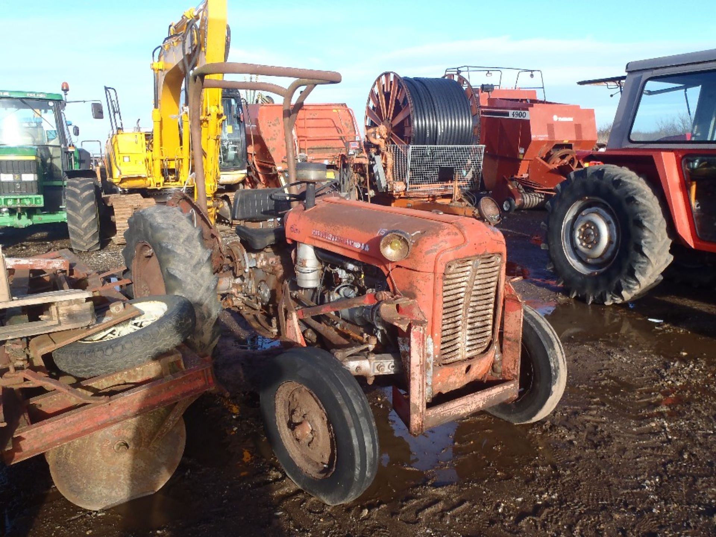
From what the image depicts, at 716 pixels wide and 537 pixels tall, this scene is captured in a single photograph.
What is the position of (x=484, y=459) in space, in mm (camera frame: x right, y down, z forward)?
(690, 1042, 2861)

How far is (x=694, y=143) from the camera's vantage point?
4.76 metres

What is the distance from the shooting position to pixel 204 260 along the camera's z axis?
3.55 metres

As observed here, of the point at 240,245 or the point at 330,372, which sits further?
the point at 240,245

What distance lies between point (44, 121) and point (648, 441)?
9.95 metres

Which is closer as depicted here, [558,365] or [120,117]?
[558,365]

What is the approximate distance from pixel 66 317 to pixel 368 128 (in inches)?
412

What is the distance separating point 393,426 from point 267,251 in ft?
5.32

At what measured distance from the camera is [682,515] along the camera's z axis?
2.45 meters

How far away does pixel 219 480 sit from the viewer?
2.67 m

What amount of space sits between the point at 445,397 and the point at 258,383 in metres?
1.48

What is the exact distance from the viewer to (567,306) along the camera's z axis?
212 inches

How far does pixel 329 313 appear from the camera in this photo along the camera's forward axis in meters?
3.13

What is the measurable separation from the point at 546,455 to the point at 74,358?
8.19 feet

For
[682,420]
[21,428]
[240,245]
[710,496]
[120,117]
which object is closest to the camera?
[21,428]

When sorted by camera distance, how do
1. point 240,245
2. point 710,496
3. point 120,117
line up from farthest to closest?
point 120,117, point 240,245, point 710,496

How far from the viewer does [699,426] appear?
10.5 ft

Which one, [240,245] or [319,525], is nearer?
[319,525]

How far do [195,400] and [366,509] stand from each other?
1166 mm

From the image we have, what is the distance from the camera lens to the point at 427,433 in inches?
122

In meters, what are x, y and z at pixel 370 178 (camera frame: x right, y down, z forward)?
(0.25, -1.80, 10.52)

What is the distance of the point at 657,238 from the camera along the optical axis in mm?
4688

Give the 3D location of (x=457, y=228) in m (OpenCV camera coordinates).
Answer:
(0.49, -0.20, 2.58)
